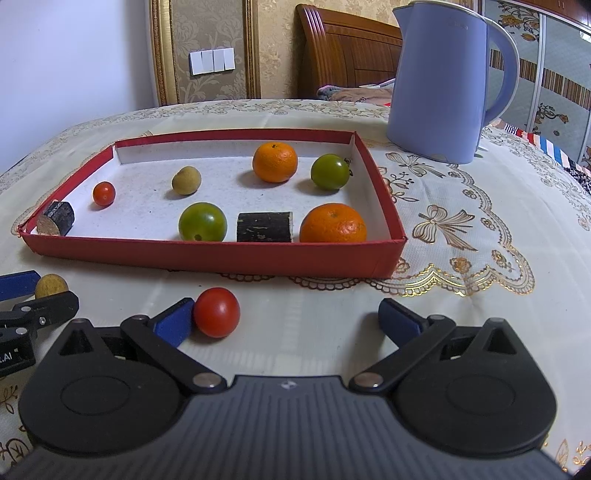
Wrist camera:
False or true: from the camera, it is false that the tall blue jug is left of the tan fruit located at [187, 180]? True
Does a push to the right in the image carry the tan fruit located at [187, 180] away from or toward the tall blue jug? Toward
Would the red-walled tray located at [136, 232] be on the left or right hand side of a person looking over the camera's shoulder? Left
